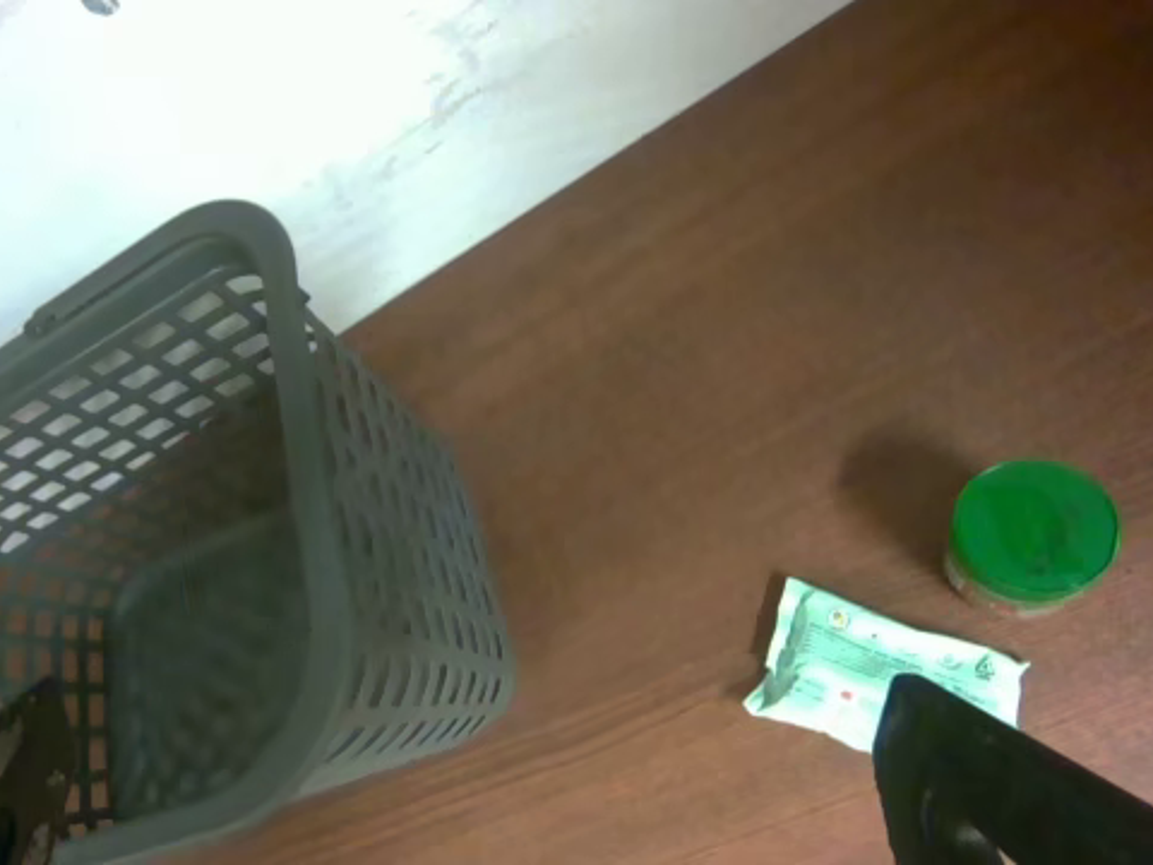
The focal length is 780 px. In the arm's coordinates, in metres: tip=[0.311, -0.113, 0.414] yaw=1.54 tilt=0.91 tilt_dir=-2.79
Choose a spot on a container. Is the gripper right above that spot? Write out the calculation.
Container: pixel (1034, 517)
Where the gripper would land: (796, 745)
Error right in the image ≈ 0.128 m
Error up in the image ≈ 0.101 m
Image right, in the arm's axes = (cos(yaw), sin(yaw)) = (cos(1.54), sin(1.54)) = (0.031, 1.000)
Image up, in the arm's axes = (-sin(yaw), cos(yaw)) = (-1.000, 0.031)
Move = error right · image right + error up · image up = 0.128 · (0.031, 1.000) + 0.101 · (-1.000, 0.031) = (-0.097, 0.131) m
Target = tip + move = (0.311, -0.113) + (-0.097, 0.131) = (0.214, 0.018) m
Length of the move = √((-0.097)² + 0.131²) = 0.163 m
Lined up (within 0.02 m)? 0.163 ≥ 0.02, so no
